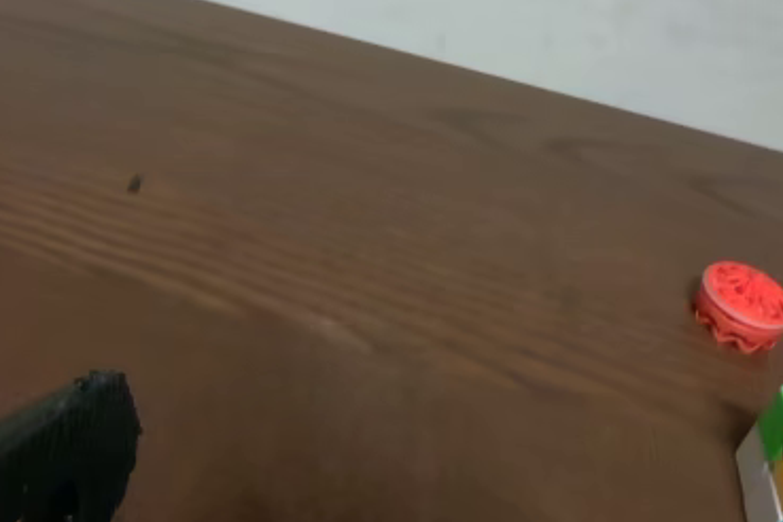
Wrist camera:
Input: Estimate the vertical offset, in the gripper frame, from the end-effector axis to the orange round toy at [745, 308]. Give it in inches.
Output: down: 6.4
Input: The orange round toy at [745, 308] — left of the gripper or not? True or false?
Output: false
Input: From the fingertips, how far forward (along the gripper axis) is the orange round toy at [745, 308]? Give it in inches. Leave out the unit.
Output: 9.1
